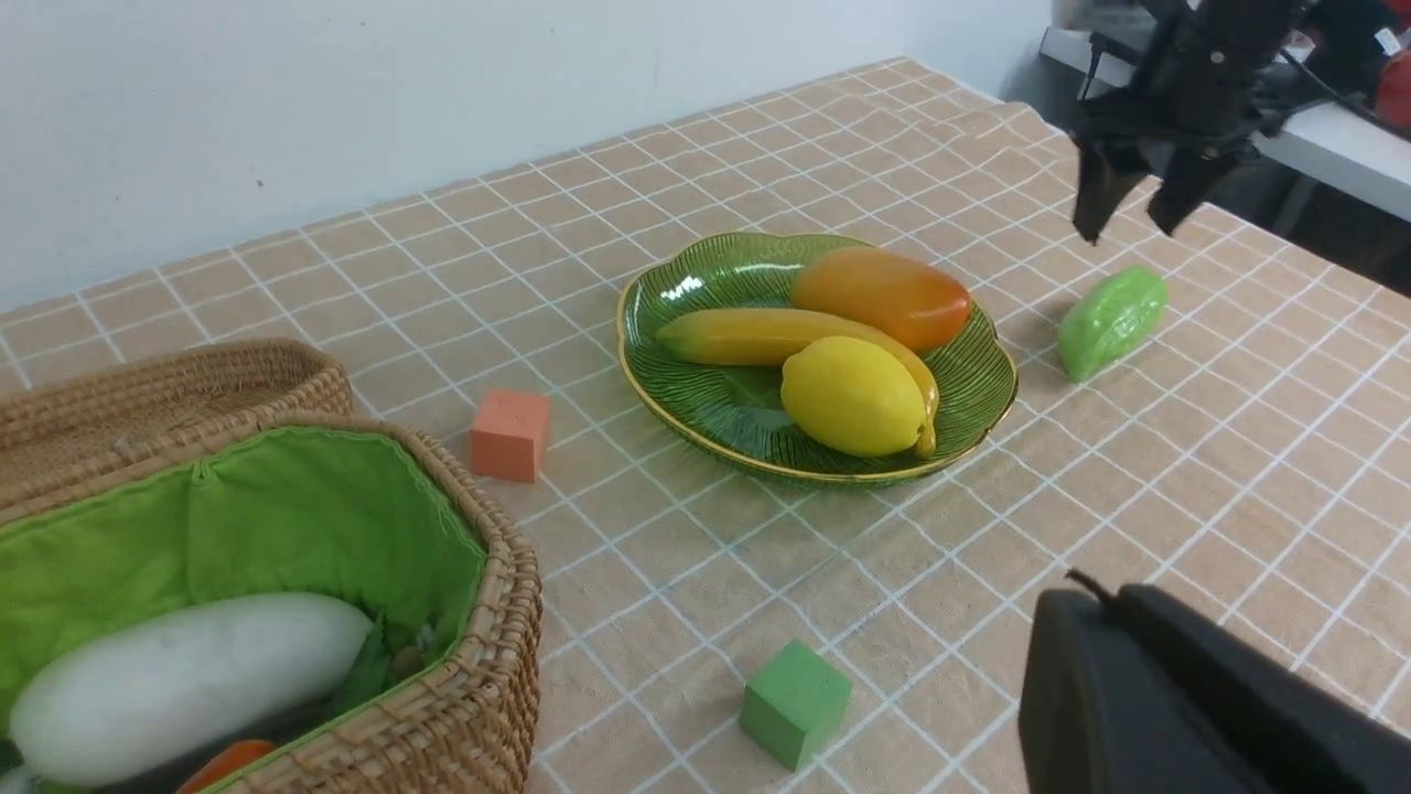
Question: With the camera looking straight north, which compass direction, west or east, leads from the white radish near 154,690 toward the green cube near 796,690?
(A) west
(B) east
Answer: (B) east

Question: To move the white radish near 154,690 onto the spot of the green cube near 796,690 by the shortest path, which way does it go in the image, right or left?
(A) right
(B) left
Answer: (A) right

